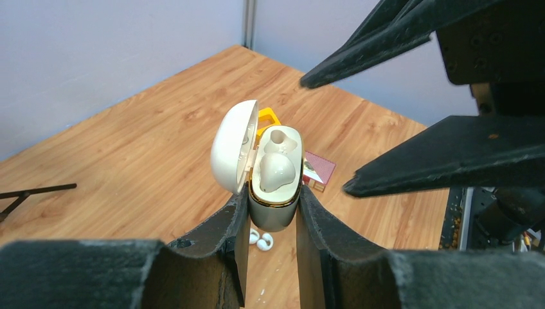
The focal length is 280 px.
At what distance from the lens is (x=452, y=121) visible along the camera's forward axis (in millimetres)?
139

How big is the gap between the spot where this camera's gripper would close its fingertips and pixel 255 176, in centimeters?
3.5

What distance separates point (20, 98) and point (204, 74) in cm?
39.0

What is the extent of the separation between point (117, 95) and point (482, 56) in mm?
671

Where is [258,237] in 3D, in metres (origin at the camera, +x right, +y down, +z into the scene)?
(-0.030, 0.126, 0.436)

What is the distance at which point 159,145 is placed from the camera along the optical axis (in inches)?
21.64

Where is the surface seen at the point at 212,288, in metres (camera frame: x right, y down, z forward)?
(-0.013, 0.026, 0.056)

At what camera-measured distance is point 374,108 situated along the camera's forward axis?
2.451ft

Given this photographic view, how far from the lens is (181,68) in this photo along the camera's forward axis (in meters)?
0.741

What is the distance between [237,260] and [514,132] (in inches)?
4.52

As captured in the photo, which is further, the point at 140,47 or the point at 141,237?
the point at 140,47

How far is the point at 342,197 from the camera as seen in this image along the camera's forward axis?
52.2 centimetres

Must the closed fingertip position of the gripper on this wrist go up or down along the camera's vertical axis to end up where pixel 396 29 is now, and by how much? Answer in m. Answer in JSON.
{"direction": "up", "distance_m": 0.060}

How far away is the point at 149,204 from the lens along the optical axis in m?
0.457

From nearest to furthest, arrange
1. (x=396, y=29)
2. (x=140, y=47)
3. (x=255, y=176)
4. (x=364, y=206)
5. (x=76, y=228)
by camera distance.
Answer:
1. (x=396, y=29)
2. (x=255, y=176)
3. (x=76, y=228)
4. (x=364, y=206)
5. (x=140, y=47)

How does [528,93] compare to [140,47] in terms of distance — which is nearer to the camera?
[528,93]

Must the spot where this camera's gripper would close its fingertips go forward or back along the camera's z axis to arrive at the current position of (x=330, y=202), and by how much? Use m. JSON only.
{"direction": "forward", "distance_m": 0.362}

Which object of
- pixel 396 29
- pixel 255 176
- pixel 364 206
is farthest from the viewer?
pixel 364 206

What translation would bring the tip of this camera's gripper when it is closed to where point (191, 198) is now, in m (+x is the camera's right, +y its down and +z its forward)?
(-0.146, 0.054, 0.327)

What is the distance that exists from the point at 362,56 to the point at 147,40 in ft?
2.131

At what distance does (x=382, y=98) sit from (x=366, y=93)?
48 millimetres

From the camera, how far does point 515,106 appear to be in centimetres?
13.5

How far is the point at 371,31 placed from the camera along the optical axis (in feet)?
0.398

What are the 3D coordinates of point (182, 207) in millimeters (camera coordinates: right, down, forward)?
(-159, 84, 462)

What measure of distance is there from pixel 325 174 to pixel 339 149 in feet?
0.356

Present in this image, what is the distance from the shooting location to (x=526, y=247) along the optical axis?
501mm

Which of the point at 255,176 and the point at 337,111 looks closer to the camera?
the point at 255,176
